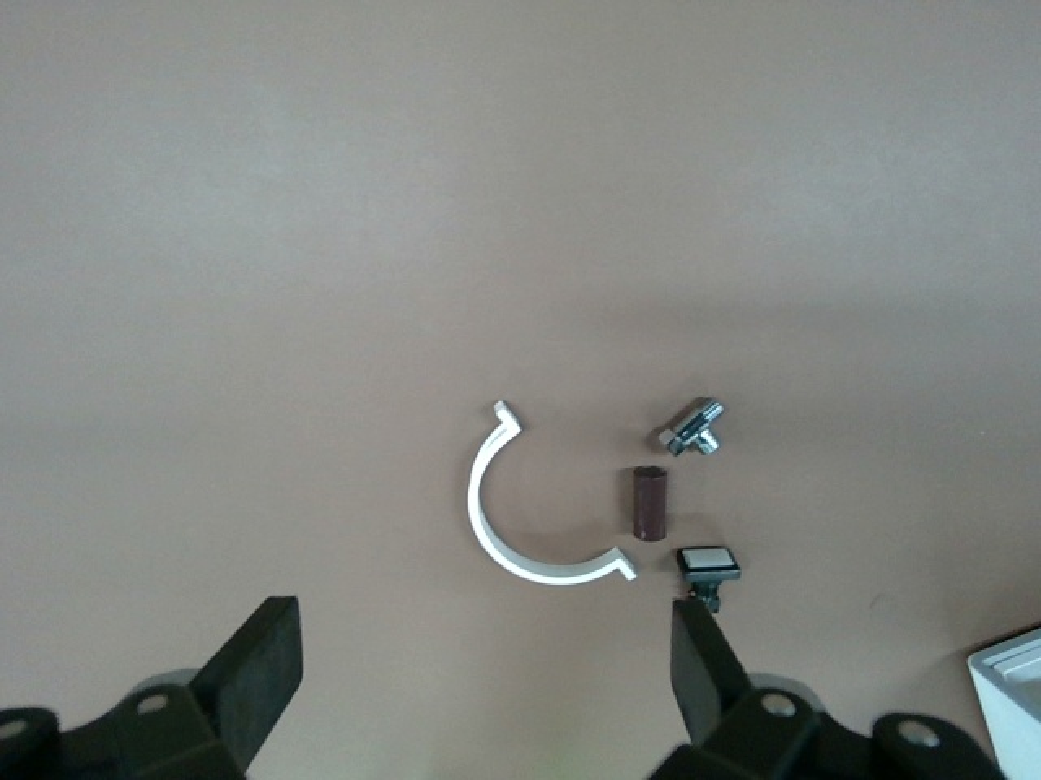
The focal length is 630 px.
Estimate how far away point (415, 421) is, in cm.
55.1
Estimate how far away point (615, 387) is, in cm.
54.8
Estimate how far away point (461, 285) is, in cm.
52.4
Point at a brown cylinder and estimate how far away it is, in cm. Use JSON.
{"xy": [648, 478], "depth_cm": 54.1}
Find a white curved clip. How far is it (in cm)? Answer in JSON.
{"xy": [612, 561], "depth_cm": 56.4}
